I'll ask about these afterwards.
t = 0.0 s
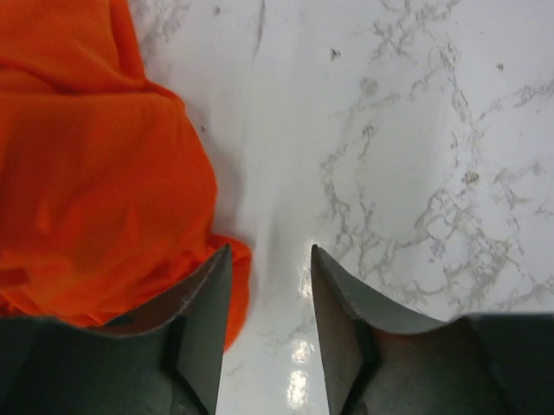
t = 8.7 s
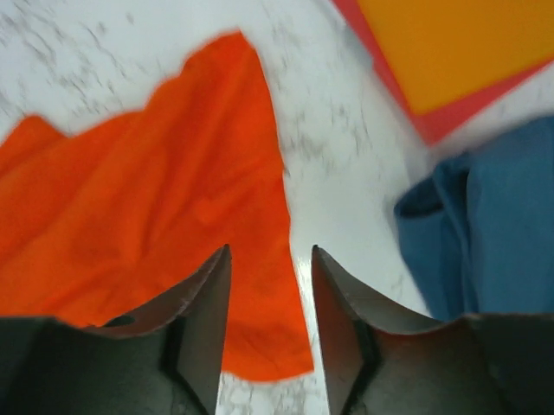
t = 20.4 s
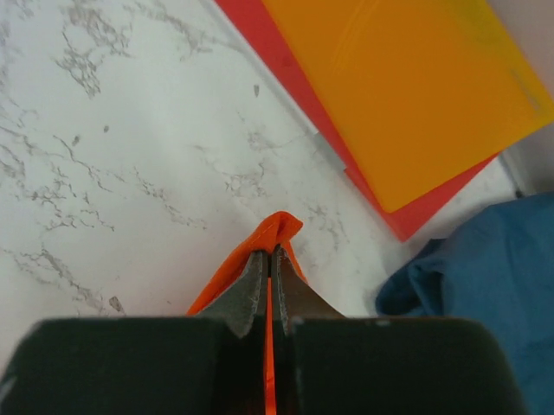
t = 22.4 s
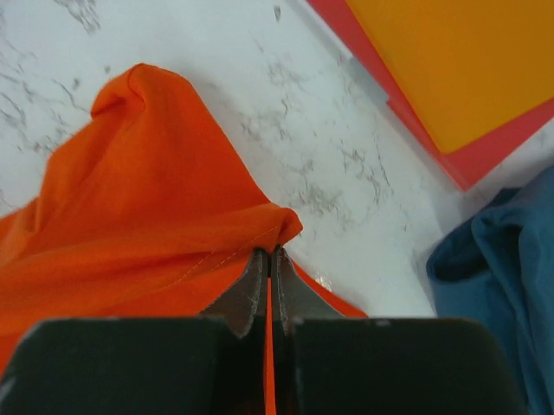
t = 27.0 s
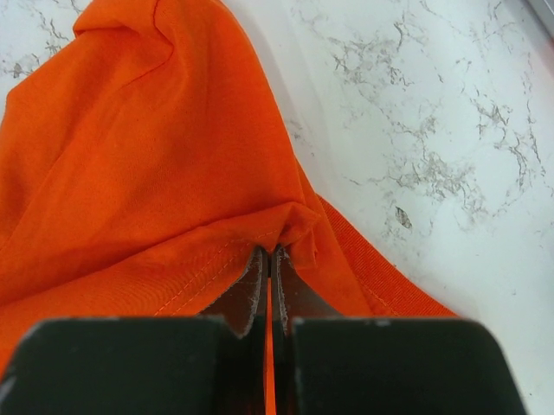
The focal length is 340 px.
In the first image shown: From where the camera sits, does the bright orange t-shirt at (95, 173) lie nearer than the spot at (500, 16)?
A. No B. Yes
B
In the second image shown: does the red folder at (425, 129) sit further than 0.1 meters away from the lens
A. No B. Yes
B
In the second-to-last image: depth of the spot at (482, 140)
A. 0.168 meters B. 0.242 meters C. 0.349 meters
B
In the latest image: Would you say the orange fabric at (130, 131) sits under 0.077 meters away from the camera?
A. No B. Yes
A
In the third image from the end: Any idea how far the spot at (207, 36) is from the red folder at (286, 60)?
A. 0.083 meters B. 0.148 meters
A
